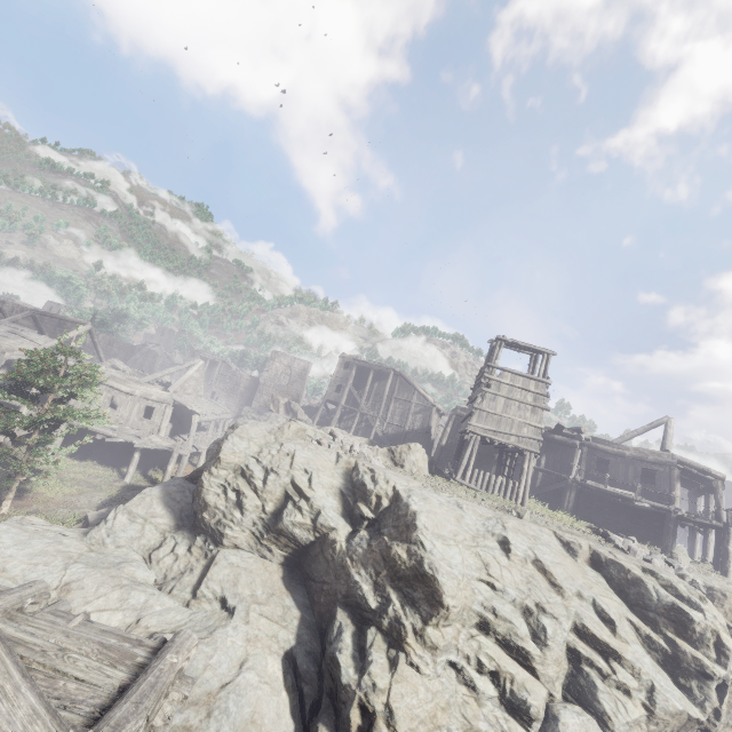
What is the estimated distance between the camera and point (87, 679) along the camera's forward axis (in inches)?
154

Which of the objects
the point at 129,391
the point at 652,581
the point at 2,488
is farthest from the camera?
the point at 129,391

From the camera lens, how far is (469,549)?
1091 centimetres

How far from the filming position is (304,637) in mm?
10312

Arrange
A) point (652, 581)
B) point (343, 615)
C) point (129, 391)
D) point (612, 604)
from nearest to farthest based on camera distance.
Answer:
point (343, 615) < point (612, 604) < point (652, 581) < point (129, 391)

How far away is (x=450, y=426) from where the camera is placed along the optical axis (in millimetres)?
30312

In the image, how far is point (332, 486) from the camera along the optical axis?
42.1ft

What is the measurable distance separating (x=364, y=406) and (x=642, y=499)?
25.0 meters

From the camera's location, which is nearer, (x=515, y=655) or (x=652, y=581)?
(x=515, y=655)

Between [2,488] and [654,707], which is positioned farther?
[2,488]

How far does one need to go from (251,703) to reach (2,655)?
24.2ft

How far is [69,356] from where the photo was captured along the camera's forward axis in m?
15.9

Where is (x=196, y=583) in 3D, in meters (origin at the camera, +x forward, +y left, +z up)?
(11.20, 5.20, -6.66)

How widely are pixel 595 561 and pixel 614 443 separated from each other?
44.7 feet

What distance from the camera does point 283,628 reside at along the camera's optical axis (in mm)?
10328

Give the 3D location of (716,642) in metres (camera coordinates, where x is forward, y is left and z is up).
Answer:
(10.89, -10.43, -8.22)

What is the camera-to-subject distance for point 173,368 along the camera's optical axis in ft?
96.5

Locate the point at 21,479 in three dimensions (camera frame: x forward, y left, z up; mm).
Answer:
(15539, 14641, -4832)

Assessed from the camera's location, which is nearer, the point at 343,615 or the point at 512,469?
the point at 343,615

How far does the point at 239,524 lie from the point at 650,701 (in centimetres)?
1254

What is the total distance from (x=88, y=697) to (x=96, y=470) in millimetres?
23745

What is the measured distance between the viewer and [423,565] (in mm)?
9555

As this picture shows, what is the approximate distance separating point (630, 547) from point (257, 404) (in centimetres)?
4552
